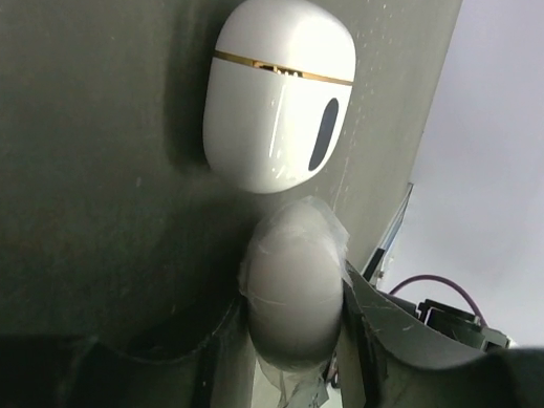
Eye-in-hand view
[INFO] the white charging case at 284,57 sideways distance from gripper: Left 0.002 metres.
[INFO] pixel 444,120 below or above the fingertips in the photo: Above.
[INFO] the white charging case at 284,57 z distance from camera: 0.080 metres.
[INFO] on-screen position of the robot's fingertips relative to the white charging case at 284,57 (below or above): Below.
